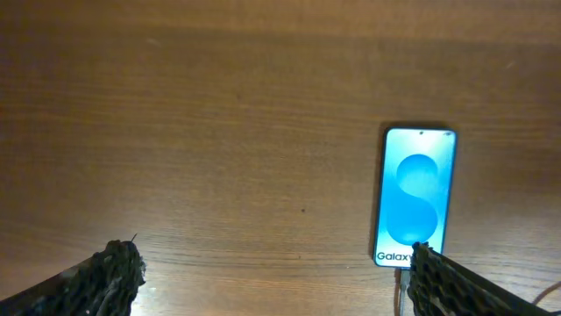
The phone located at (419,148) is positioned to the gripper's right.
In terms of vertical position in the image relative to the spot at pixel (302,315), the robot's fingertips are further up.
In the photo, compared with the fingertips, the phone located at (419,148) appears higher.
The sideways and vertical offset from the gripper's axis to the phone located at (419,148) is 149mm to the right and 53mm down.
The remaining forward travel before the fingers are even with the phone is 208mm.
